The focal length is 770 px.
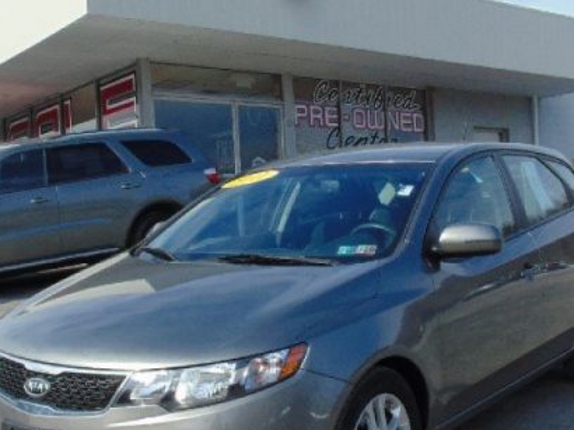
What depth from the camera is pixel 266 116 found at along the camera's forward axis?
56.7 feet

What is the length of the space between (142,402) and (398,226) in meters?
1.56

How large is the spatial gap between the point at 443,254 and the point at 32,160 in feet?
21.3

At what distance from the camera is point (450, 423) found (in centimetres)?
352

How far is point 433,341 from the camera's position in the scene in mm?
3368

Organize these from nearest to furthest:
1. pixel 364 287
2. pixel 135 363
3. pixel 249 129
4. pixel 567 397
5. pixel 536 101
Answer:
pixel 135 363
pixel 364 287
pixel 567 397
pixel 249 129
pixel 536 101

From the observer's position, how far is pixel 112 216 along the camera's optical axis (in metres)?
9.08

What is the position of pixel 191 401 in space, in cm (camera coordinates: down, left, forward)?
(65, 33, 261)

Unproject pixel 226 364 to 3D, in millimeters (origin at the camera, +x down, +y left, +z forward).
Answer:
(525, 214, 2655)

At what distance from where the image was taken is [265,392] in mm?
2648

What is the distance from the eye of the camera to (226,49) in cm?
1451

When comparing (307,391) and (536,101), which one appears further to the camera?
(536,101)

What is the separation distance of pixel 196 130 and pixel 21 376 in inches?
527

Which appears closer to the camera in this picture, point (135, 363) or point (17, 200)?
point (135, 363)

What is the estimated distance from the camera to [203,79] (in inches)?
630

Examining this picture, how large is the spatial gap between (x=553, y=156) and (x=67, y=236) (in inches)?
219

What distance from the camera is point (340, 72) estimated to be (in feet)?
58.2

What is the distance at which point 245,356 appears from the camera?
2.67 meters

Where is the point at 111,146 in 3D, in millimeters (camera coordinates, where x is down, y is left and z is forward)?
(-845, 2170, 9396)

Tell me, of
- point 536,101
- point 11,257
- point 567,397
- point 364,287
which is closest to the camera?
point 364,287

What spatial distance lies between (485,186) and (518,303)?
0.67 metres

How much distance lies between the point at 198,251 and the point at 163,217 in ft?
19.1

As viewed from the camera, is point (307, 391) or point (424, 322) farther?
point (424, 322)
